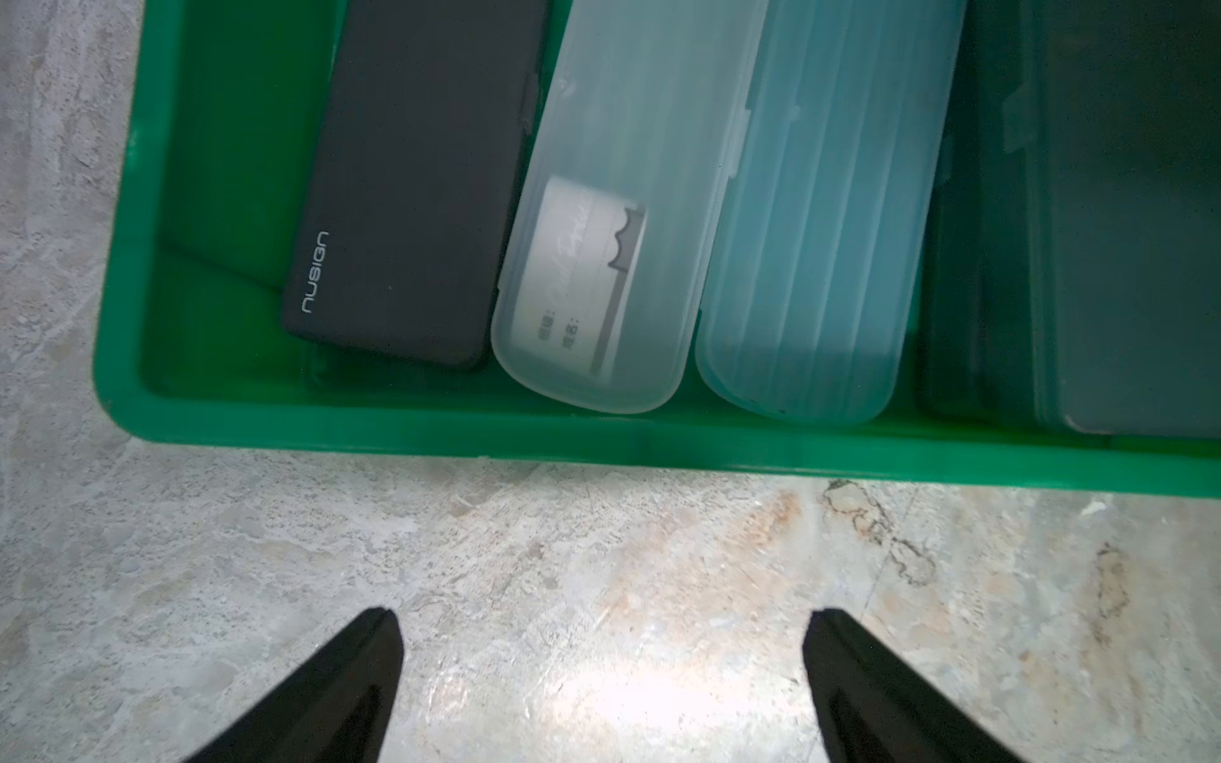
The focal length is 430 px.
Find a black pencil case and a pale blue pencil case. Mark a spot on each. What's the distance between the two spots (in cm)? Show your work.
Black pencil case: pixel (409, 198), depth ~ 15.1 cm
Pale blue pencil case: pixel (820, 252), depth ~ 16.3 cm
Gap across the image ~ 15.2 cm
Depth gap = 16.3 - 15.1 = 1.2 cm
Total distance = sqrt(gap across the image**2 + depth gap**2) = sqrt(15.2**2 + 1.2**2) = 15.2 cm
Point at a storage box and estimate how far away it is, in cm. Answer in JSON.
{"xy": [594, 450], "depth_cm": 11.7}
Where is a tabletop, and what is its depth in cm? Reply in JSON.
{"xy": [462, 582], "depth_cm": 16.9}
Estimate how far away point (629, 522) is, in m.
0.17
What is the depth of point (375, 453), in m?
0.11
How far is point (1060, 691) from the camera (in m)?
0.18
